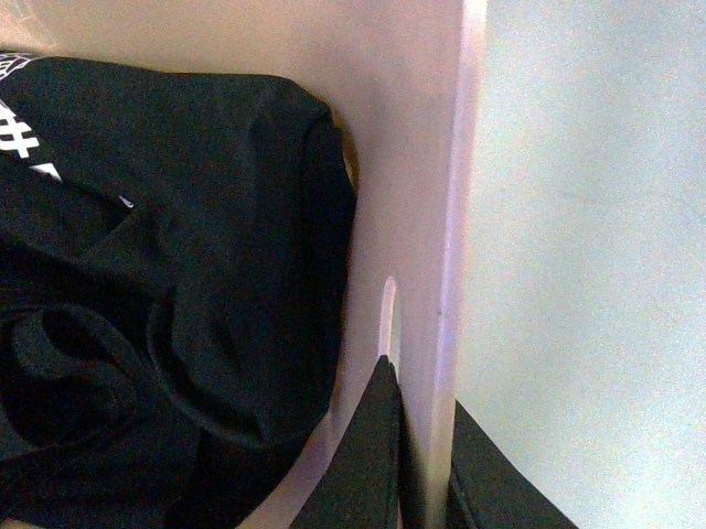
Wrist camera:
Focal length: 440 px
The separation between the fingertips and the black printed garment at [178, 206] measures 15.9 cm.
